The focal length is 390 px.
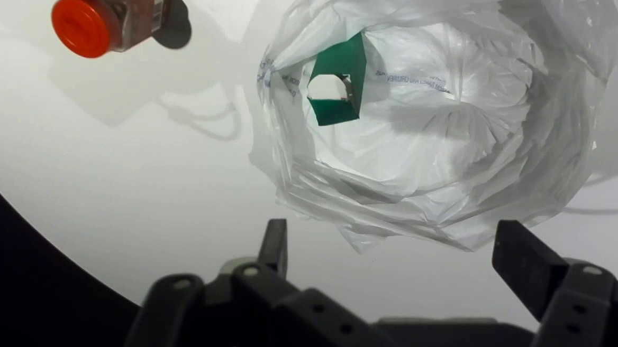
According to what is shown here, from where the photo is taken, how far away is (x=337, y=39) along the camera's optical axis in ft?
1.08

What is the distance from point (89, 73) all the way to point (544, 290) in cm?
47.8

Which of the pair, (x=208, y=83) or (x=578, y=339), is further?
(x=208, y=83)

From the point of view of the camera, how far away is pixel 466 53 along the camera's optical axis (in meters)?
0.35

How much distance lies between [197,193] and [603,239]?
51.7 centimetres

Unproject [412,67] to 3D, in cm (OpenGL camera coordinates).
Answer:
(9.9, 10.2, -37.0)

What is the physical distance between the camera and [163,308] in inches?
3.85

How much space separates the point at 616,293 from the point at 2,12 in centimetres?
54.9

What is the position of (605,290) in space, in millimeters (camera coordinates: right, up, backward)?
(81, -32, -104)

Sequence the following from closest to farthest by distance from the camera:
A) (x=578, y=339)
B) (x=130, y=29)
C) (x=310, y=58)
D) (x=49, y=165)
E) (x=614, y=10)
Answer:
(x=578, y=339), (x=614, y=10), (x=130, y=29), (x=310, y=58), (x=49, y=165)

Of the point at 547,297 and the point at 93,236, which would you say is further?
the point at 93,236

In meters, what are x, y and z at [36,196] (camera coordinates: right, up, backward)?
(-0.396, -0.033, -0.575)

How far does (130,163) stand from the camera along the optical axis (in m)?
0.51

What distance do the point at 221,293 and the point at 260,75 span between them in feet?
0.83

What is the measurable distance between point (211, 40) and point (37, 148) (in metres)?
0.30

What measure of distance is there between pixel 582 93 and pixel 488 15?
111 millimetres

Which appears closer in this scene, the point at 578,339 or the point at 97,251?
the point at 578,339

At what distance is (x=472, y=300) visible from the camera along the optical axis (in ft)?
1.87

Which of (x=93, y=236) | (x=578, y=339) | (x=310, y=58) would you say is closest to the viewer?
(x=578, y=339)

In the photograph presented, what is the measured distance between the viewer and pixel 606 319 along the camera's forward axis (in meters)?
0.09

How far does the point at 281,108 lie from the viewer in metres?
0.38

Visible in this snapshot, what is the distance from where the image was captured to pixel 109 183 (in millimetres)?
540

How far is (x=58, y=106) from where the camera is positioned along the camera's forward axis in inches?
18.78
